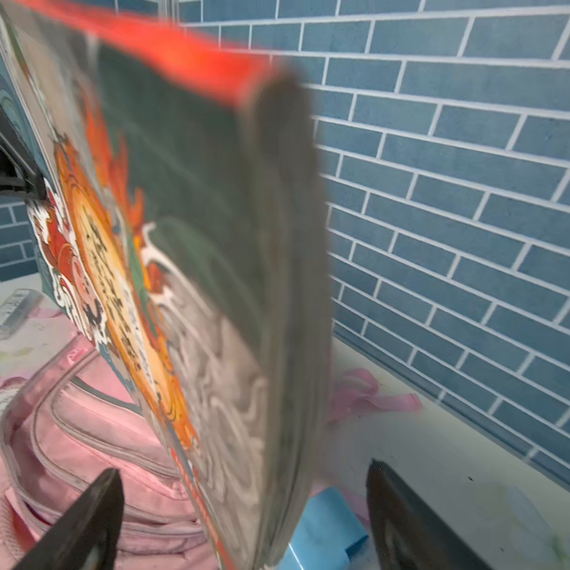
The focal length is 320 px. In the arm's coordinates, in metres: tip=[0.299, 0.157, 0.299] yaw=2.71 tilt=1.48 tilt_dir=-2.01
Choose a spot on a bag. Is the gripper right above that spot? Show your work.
Bag: at (83, 435)
Going straight down, the gripper lands: below the picture
Offset right in the picture ≈ -0.145 m
Offset up in the picture ≈ 0.165 m
Picture right, in the arm's axes = (cos(yaw), sin(yaw)) = (cos(2.71), sin(2.71)) = (-0.908, 0.418)
Picture up, in the arm's axes = (-sin(yaw), cos(yaw)) = (-0.418, -0.908)
Move = offset right × picture right + offset up × picture up = -0.145 × (-0.908, 0.418) + 0.165 × (-0.418, -0.908) = (0.063, -0.210) m
New position = tip + move = (0.299, 0.157) + (0.063, -0.210) = (0.362, -0.053) m
Length of the move = √(0.063² + (-0.210)²) = 0.219 m
Lined up (within 0.02 m)? 0.219 ≥ 0.02, so no
